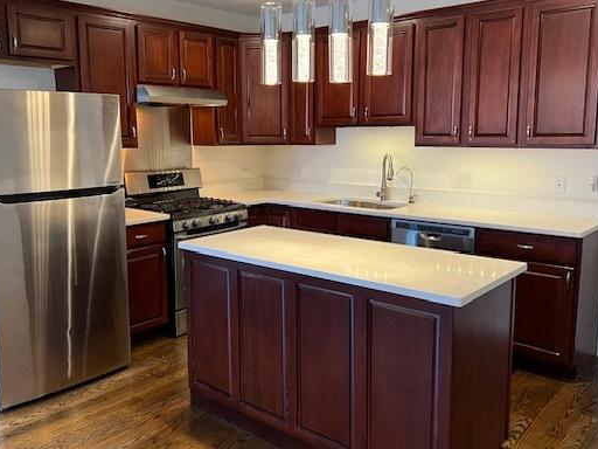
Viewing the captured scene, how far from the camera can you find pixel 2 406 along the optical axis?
2.92 metres

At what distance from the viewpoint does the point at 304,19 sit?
2.11 m

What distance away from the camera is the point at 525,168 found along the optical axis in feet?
12.8

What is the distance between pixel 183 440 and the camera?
2.70 m

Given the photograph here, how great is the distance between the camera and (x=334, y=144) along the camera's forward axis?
4908 mm

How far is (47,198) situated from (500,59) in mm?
2906

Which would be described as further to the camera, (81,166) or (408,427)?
(81,166)

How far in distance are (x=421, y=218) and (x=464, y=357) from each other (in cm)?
180

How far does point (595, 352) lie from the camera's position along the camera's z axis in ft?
12.2

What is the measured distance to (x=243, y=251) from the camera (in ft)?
8.38

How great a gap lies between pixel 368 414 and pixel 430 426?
0.27 metres

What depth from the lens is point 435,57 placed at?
12.7ft

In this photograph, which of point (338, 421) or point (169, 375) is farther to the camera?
point (169, 375)

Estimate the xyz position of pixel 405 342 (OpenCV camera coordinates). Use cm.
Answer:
(40, 44, 209)

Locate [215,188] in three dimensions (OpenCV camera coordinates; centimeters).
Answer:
(-76, -33, 499)

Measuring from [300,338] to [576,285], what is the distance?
1.78 meters

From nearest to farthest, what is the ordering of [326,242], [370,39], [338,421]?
[370,39] < [338,421] < [326,242]

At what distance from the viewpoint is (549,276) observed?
3300 mm

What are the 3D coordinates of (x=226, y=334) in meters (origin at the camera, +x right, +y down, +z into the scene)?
(-0.36, 0.54, 2.72)

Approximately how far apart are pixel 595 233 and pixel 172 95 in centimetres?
297

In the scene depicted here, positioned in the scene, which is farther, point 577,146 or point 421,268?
point 577,146

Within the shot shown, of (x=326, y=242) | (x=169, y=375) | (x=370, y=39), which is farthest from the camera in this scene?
(x=169, y=375)

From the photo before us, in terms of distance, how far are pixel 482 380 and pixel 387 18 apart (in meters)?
1.42
